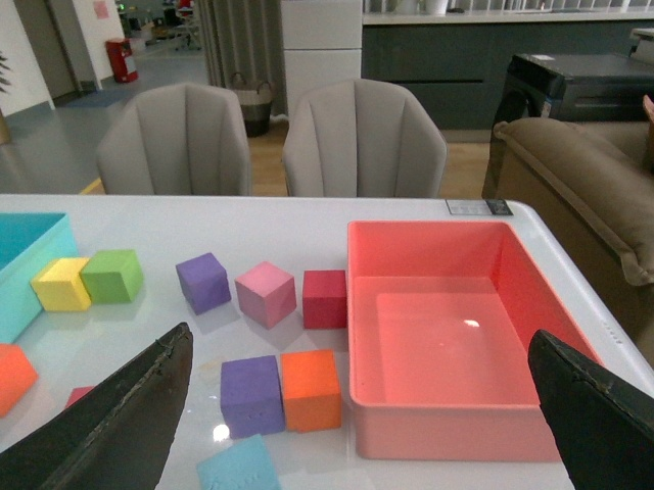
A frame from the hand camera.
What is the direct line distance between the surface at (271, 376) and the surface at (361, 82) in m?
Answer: 1.051
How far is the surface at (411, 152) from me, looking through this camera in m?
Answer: 1.221
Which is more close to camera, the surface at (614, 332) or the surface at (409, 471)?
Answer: surface at (409, 471)
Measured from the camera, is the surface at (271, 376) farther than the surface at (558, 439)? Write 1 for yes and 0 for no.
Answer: 1
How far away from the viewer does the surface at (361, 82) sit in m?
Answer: 1.244
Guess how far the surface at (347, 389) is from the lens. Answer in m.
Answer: 0.492
